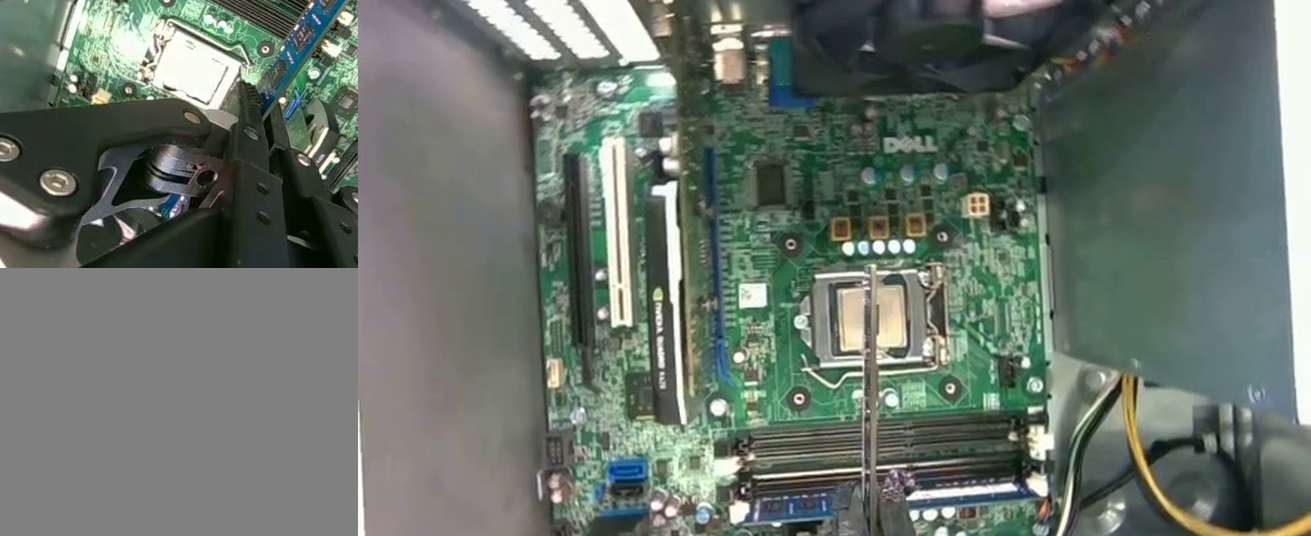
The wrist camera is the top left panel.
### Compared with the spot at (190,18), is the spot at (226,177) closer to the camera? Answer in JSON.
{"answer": true}

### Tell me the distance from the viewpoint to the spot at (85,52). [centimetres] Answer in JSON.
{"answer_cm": 29.6}

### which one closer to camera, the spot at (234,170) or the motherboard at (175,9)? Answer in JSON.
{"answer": "spot at (234,170)"}

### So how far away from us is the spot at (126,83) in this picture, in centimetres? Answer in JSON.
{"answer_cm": 30.1}

